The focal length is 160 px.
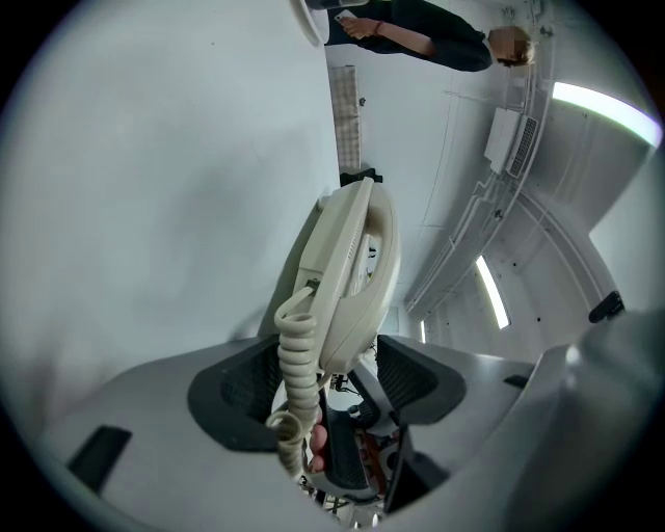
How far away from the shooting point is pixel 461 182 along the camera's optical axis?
2420 mm

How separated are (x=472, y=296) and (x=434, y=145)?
367.3cm

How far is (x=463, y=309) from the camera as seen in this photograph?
3.54 meters

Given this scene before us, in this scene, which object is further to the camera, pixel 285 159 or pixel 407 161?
pixel 407 161

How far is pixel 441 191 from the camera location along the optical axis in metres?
2.69

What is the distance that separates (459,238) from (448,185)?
1.12 meters

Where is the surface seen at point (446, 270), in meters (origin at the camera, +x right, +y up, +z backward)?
(3.109, -0.210, -3.765)

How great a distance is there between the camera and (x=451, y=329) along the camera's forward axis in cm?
391.7

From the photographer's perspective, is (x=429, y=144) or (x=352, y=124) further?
(x=429, y=144)

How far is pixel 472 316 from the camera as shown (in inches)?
123.53

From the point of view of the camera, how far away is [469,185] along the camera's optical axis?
7.928ft

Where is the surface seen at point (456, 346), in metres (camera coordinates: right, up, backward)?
(3.526, -2.392, -3.476)

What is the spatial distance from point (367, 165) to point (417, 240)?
2.29 meters

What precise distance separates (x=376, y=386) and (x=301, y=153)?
0.23 meters

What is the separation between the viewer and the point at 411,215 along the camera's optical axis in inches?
128.30

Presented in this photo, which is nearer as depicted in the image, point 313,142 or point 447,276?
point 313,142

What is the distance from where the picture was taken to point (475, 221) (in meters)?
2.54

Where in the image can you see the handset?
(387, 255)

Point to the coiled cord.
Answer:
[295,364]
